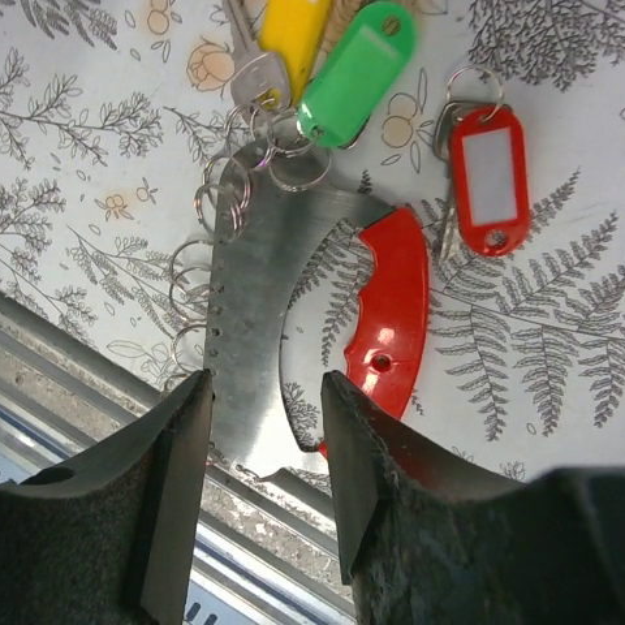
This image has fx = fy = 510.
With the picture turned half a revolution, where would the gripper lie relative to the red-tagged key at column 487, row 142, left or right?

right

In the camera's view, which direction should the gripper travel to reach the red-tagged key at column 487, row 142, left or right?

right

